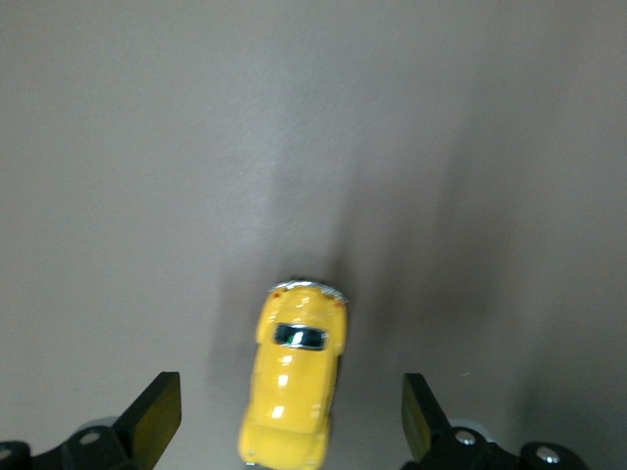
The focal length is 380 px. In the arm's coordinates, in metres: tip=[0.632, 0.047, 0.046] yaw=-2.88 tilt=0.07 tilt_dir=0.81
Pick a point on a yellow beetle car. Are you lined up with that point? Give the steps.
Yellow beetle car: pixel (301, 328)
Where the gripper would land: (298, 360)
Error right in the image ≈ 0.001 m
Error up in the image ≈ 0.015 m
Image right, in the arm's axes = (cos(yaw), sin(yaw)) = (cos(-2.88), sin(-2.88)) = (-0.966, -0.259)
Image up, in the arm's axes = (-sin(yaw), cos(yaw)) = (0.259, -0.966)
Move = error right * image right + error up * image up = 0.001 * (-0.966, -0.259) + 0.015 * (0.259, -0.966) = (0.003, -0.015) m
Goal = tip + move = (0.632, 0.047) + (0.003, -0.015) = (0.635, 0.032) m
Distance to move = sqrt(0.003^2 + (-0.015)^2) = 0.015 m
Lined up (within 0.02 m)? 0.015 < 0.02, so yes
